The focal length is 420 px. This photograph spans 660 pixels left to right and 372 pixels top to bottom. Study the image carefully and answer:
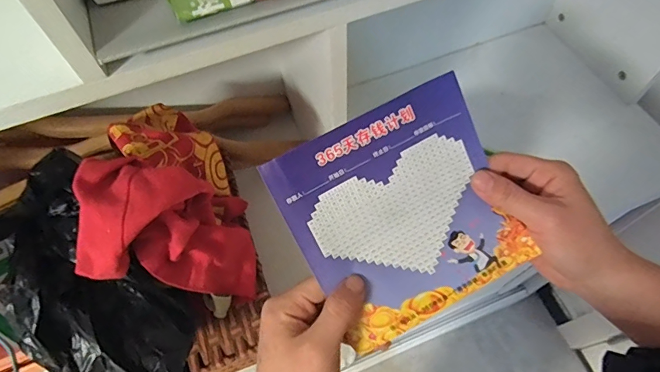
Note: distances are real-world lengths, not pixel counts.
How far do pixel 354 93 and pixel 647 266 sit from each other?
547mm

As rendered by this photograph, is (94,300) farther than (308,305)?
Yes

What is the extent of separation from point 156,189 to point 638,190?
0.754 metres

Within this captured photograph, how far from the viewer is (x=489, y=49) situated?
31.69 inches

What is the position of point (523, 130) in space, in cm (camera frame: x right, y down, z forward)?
(34.3, -9.8, 74.8)

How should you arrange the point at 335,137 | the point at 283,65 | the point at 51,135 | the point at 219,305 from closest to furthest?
the point at 335,137, the point at 219,305, the point at 51,135, the point at 283,65

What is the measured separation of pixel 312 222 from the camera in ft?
0.922

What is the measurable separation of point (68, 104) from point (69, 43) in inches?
2.04

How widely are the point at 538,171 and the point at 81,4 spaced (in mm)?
334

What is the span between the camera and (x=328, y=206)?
28.4 cm

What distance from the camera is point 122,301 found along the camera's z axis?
0.386m

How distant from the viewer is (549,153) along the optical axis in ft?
2.449

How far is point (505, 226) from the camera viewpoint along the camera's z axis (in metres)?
0.301

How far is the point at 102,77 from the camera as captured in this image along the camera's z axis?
0.284 meters

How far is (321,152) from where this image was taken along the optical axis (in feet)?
0.907

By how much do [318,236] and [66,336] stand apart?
0.271 meters

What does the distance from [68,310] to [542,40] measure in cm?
87.3

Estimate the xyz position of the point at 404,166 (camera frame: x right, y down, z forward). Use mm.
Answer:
(51, -13, 291)

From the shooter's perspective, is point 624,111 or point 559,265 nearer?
point 559,265

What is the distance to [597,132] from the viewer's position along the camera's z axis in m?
0.721

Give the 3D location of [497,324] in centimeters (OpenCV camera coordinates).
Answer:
(51.4, 42.5, 132.3)

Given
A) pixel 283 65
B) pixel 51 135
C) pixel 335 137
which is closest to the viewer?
pixel 335 137

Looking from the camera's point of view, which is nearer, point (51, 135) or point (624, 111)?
point (51, 135)
